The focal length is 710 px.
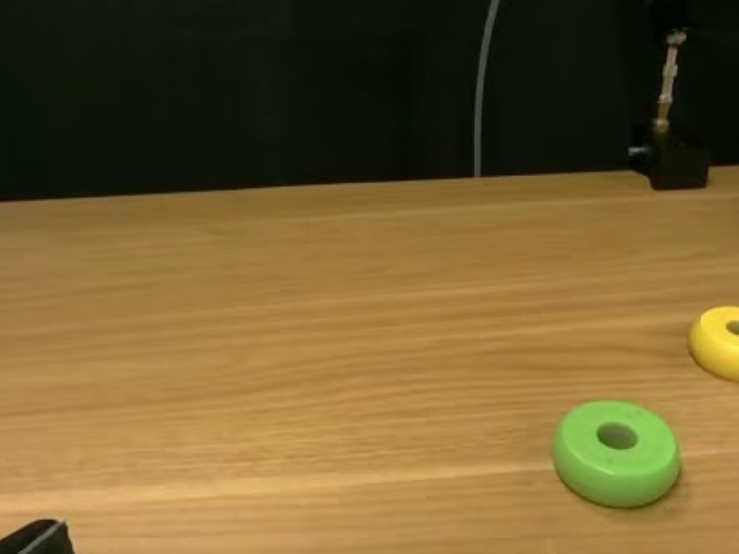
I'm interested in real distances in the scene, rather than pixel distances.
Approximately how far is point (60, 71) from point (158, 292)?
30.1cm

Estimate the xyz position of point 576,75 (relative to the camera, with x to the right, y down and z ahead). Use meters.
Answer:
(0.195, -0.190, 0.663)

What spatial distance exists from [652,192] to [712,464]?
0.323 m

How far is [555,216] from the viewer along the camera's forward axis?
538 millimetres

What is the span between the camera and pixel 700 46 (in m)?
0.656

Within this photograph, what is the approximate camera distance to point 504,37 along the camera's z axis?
64.6cm

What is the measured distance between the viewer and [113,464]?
322mm

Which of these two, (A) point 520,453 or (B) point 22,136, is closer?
(A) point 520,453

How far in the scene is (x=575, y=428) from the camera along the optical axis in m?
0.299

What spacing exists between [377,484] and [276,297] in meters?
0.177

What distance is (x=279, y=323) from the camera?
423mm

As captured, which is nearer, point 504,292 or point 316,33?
point 504,292

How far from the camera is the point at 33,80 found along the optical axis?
2.129 feet

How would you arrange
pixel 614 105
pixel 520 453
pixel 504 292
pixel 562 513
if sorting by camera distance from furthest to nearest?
1. pixel 614 105
2. pixel 504 292
3. pixel 520 453
4. pixel 562 513

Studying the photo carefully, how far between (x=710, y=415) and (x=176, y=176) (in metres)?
0.529

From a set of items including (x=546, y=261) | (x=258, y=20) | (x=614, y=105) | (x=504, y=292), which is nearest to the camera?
(x=504, y=292)

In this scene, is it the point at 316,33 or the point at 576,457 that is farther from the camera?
the point at 316,33

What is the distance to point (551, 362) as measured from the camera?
37.4 centimetres

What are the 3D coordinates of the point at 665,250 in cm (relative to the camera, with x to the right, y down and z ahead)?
(20.5, -1.8, 48.1)

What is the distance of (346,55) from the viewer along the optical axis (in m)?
0.649

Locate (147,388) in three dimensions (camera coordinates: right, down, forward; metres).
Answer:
(-0.115, 0.058, 0.373)

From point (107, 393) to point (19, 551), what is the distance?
1.032 feet

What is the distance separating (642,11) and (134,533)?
601 mm
